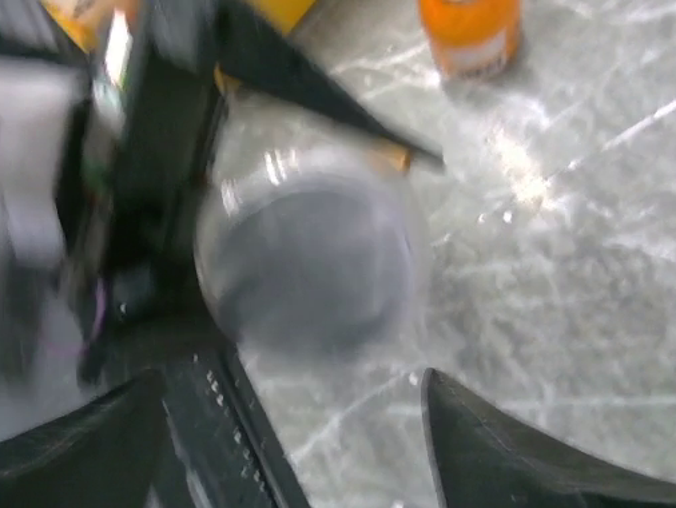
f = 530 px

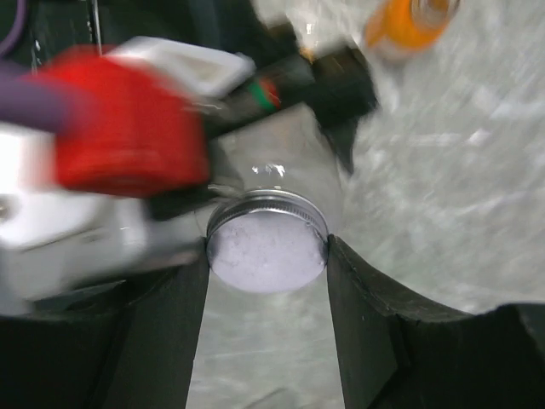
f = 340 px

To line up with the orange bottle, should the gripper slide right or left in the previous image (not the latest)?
right
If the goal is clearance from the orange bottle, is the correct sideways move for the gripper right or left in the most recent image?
left
